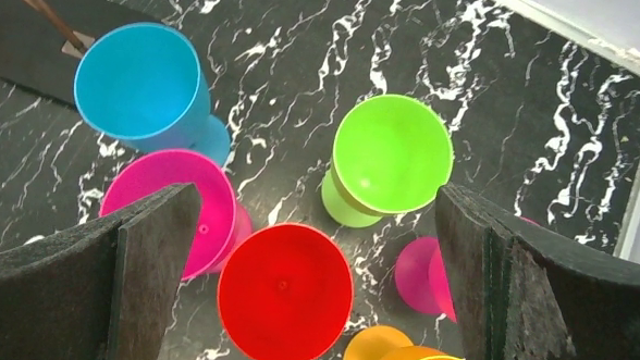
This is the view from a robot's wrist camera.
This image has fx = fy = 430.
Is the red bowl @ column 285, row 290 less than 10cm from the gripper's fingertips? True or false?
False

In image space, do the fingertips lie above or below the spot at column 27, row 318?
Above

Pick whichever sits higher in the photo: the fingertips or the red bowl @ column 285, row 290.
The fingertips

